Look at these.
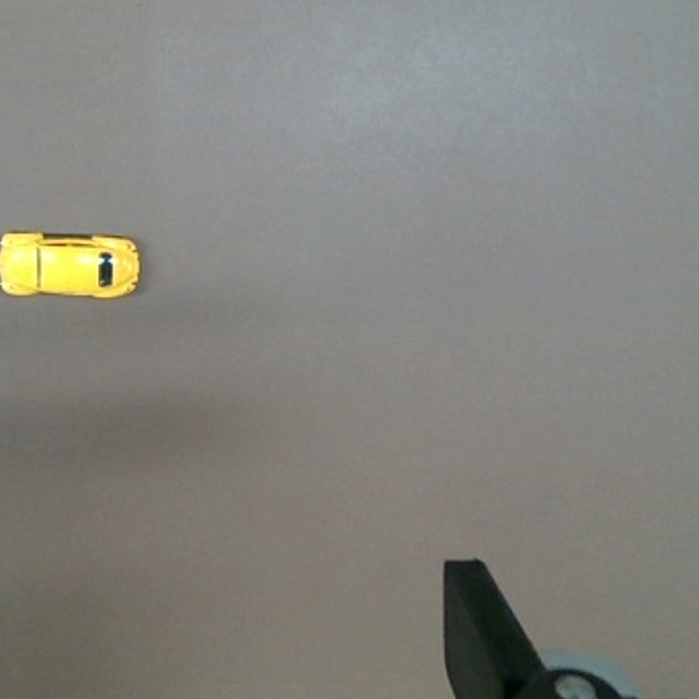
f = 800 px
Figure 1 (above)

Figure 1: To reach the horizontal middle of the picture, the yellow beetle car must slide right.
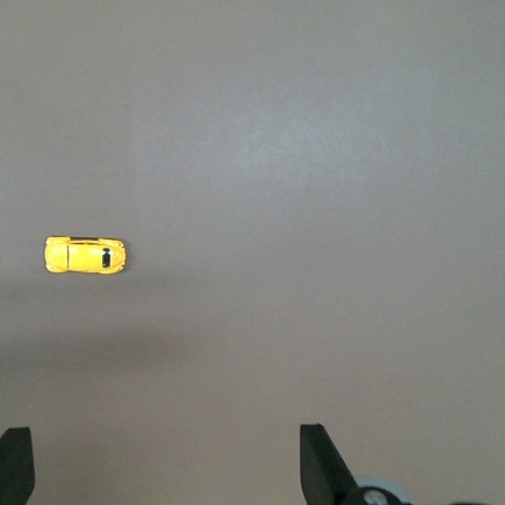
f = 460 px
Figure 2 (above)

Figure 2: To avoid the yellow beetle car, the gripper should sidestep right.
